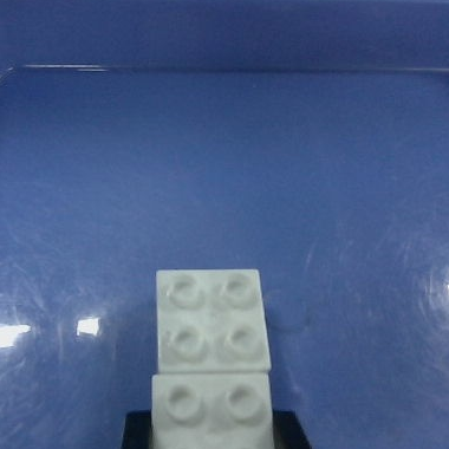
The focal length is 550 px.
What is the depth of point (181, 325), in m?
0.158
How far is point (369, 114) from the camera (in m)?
0.230
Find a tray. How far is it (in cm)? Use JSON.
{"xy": [90, 132], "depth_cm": 21.9}
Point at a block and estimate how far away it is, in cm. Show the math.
Pixel: (210, 313)
Edges: (158, 322), (264, 320)
Size in the image = √((264 − 158)² + (322 − 320)²) = 106 px
Actual size ≈ 3.1 cm
Distance from the camera = focal length × actual size ÷ size in the image = 550 × 3.1 ÷ 106 = 16.1 cm
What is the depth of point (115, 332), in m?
0.178
